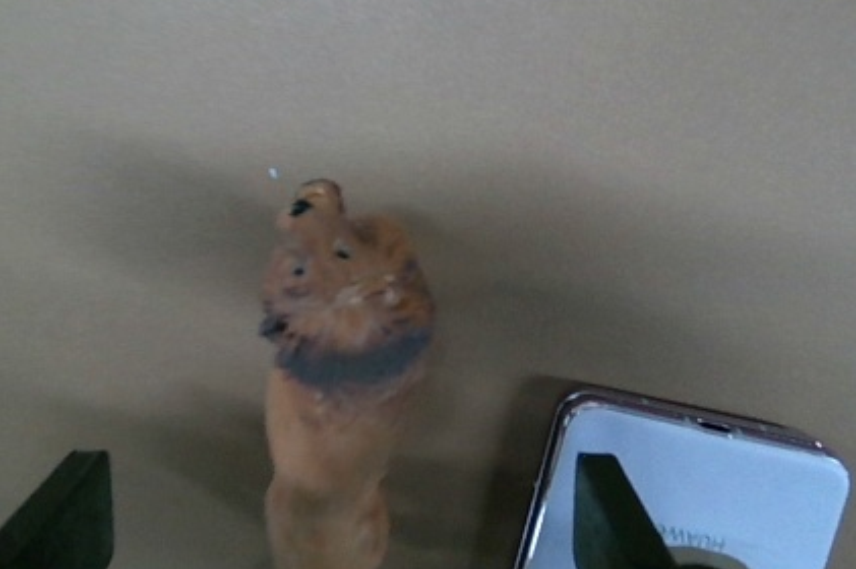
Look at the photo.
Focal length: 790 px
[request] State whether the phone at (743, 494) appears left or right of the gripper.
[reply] Looks like right.
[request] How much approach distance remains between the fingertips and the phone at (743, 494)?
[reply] The phone at (743, 494): 3.5cm.
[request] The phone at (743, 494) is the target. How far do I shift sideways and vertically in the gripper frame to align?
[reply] It's 10.0cm to the right and 2.3cm down.
